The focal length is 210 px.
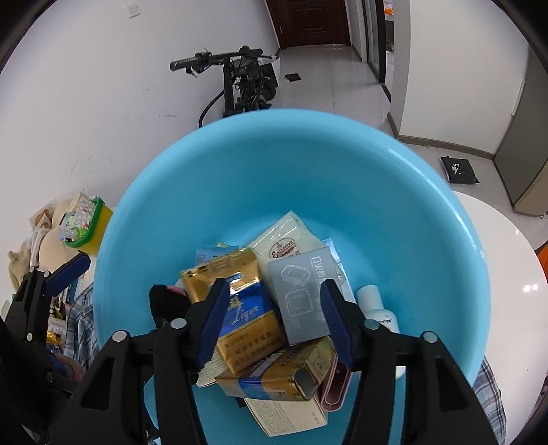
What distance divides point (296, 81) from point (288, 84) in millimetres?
111

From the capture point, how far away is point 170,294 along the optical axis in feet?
0.539

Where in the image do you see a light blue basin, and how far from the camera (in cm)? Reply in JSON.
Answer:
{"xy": [394, 192], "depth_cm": 11.0}

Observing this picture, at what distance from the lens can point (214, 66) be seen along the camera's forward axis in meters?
1.158

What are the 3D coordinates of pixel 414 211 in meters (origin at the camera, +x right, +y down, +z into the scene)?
(0.083, -0.011, 0.103)

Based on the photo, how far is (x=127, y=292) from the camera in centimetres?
16.0

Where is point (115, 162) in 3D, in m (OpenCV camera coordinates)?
(-0.625, -0.266, 0.632)

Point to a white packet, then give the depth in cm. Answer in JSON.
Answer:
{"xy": [284, 240], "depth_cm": 16.9}

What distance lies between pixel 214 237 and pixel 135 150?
82.0cm

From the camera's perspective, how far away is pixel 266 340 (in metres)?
0.145

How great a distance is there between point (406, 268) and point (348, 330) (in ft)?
0.275

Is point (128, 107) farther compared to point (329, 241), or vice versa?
point (128, 107)

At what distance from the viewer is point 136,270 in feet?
0.549

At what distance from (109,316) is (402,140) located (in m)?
1.659

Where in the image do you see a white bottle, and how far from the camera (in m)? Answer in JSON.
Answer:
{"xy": [377, 305], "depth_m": 0.152}

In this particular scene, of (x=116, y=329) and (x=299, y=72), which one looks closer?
(x=116, y=329)

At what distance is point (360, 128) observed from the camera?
0.107 meters

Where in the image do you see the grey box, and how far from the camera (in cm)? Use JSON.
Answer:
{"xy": [301, 298], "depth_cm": 14.1}

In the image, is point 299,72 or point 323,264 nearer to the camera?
point 323,264

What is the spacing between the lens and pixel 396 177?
0.103m

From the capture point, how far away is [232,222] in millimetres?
207

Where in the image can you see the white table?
(507,274)
